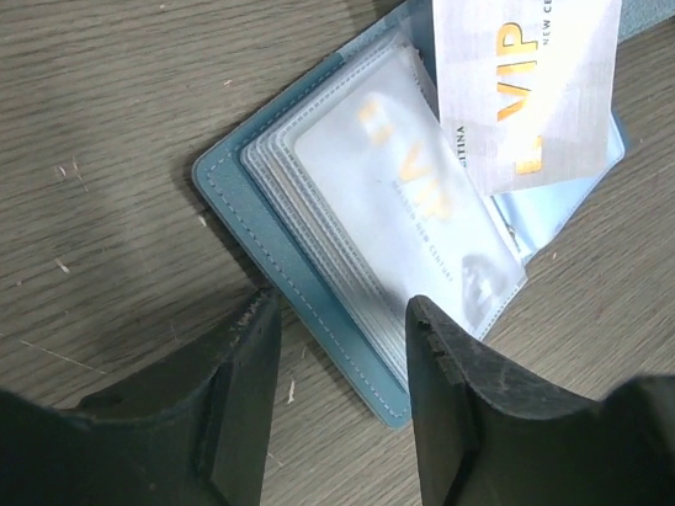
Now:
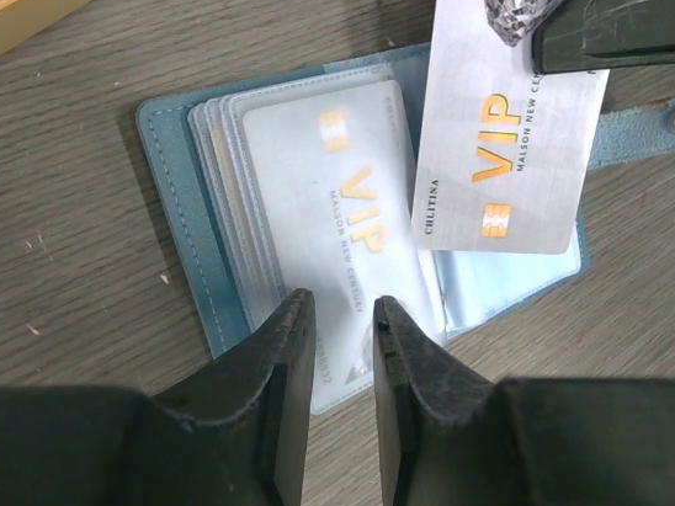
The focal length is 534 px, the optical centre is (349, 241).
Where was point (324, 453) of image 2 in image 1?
[356, 421]
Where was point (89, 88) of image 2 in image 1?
[133, 7]
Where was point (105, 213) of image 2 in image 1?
[144, 144]
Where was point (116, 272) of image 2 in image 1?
[153, 209]
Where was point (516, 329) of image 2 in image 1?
[541, 301]
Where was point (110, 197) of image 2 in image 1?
[150, 127]
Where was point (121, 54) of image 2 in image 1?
out of view
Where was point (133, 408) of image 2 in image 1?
on the gripper
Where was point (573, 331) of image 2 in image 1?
[592, 307]
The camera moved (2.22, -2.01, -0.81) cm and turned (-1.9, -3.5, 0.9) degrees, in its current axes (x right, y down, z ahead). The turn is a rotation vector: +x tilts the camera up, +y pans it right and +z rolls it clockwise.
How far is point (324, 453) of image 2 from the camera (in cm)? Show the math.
In image 1: (356, 421)
Lens distortion: small
Corrected for the turn = (356, 421) rotated by (1.9, 3.5, -0.9) degrees = (391, 402)
Parallax in x = 391 - 324 = 67 px
Pixels from centre = 391 - 349 = 42 px
Depth = (focal length * move right - pixels from centre * move ahead) / parallax = (534 * 2.22 - 42 * (-0.81)) / 67 = (1185.48 - (-34.02)) / 67 = 1219.5 / 67 = 18.2 cm
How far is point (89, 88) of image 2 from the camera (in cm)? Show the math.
In image 1: (133, 7)
Lens distortion: small
Corrected for the turn = (133, 7) rotated by (1.9, 3.5, -0.9) degrees = (163, -6)
Parallax in y = -6 - 88 = -94 px
Pixels from centre = -6 - 241 = -247 px
Depth = (focal length * move down - pixels from centre * move ahead) / parallax = (534 * (-2.01) - (-247) * (-0.81)) / (-94) = (-1073.34 - 200.07) / (-94) = -1273.41 / (-94) = 13.5 cm
